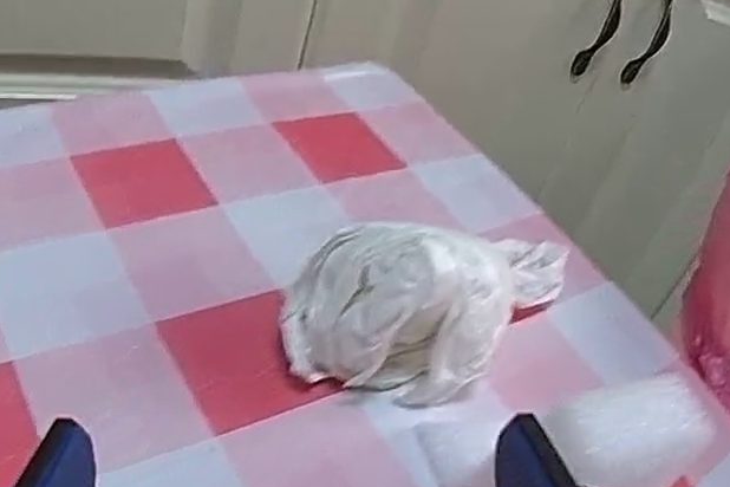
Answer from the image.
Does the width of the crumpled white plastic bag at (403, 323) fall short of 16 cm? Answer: yes
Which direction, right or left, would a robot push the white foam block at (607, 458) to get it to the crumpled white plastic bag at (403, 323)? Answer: left
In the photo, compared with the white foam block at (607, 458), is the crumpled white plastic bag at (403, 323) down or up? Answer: up
